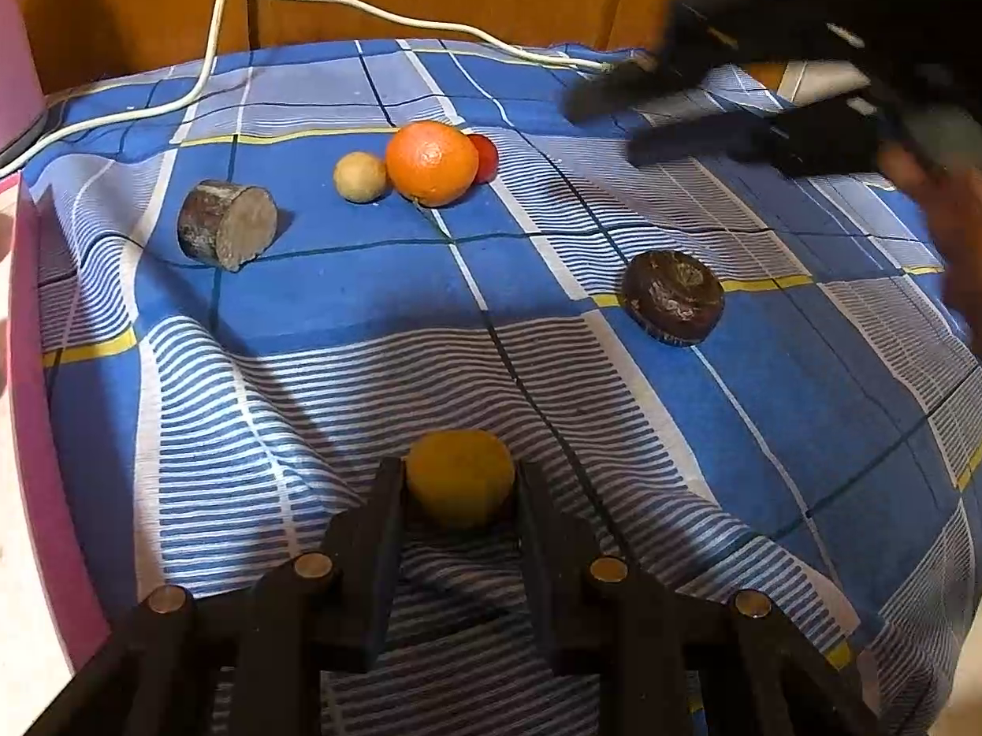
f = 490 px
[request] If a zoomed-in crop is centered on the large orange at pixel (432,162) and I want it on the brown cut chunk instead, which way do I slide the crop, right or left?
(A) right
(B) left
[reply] (B)
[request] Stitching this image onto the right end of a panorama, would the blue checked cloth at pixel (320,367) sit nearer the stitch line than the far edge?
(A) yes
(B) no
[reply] (A)
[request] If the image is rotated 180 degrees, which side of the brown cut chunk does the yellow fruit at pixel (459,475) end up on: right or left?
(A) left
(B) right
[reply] (A)
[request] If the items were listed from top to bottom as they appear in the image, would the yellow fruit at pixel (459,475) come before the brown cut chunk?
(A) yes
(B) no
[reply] (B)
